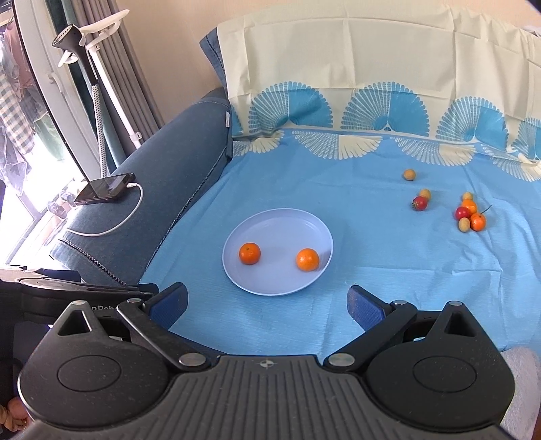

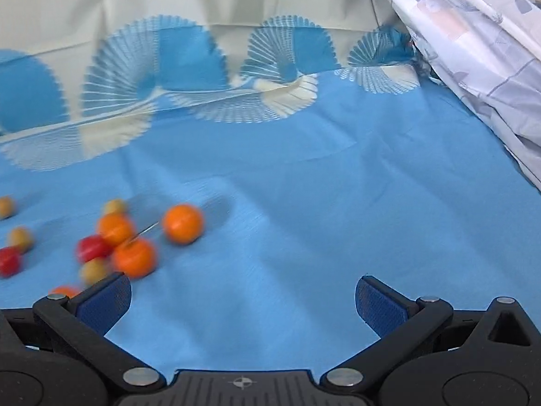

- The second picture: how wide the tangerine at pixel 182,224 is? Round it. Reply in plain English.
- The tangerine at pixel 182,224 measures 4 centimeters across.
